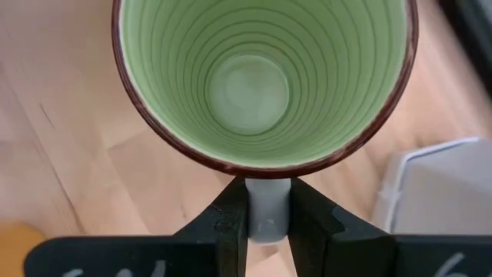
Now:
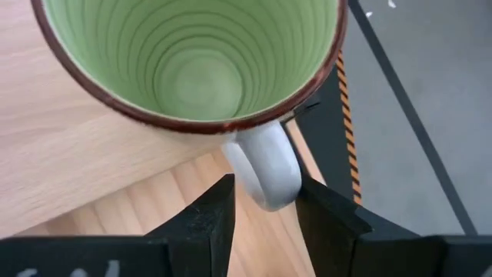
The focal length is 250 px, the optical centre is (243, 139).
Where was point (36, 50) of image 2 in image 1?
out of view
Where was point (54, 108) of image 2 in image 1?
out of view
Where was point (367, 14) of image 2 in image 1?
out of view
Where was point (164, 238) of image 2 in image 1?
on the gripper
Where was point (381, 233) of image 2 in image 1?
on the gripper
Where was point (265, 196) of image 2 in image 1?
moved
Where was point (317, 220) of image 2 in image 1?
on the gripper
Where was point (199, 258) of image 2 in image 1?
on the gripper
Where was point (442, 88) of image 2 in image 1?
out of view
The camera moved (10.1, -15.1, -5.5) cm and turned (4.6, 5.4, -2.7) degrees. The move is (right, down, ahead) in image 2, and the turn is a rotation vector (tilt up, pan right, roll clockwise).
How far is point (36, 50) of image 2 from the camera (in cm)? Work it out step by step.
Match in image 1: out of view, so can't triangulate
Depth ≈ 15.6 cm
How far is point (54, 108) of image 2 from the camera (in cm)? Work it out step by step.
Match in image 1: out of view, so can't triangulate
Depth ≈ 15.4 cm
